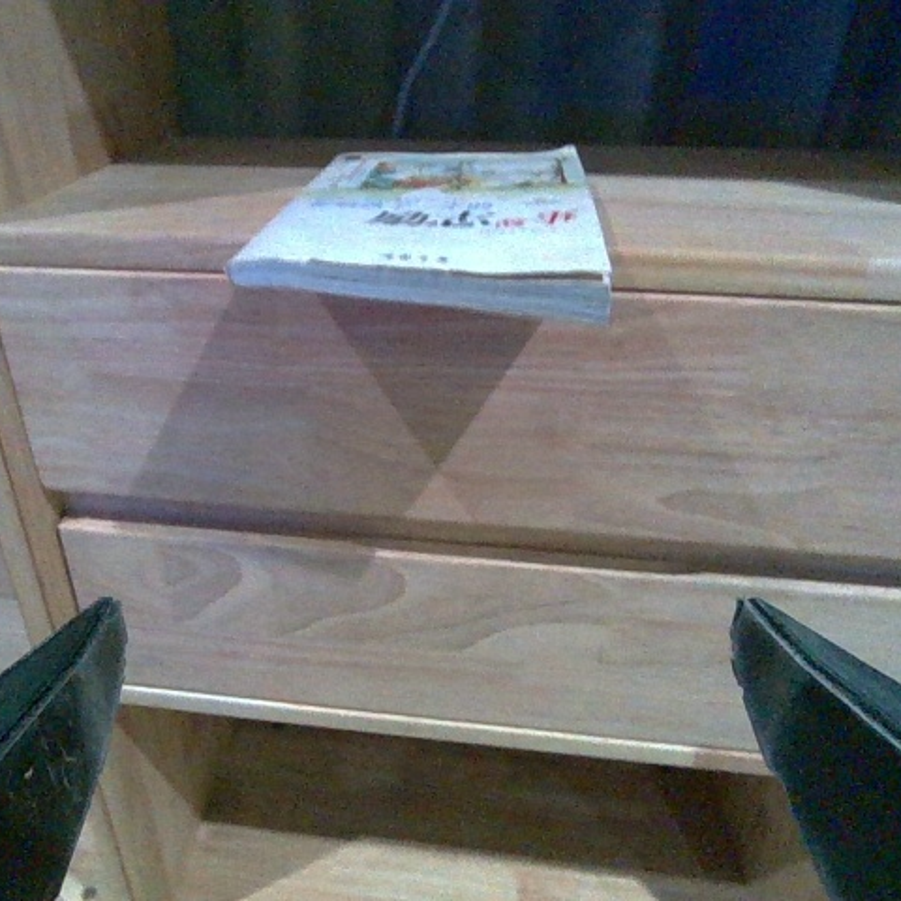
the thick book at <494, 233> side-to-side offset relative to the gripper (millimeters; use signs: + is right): 45
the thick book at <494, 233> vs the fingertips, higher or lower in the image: higher
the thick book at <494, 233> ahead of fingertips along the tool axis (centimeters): 23.1
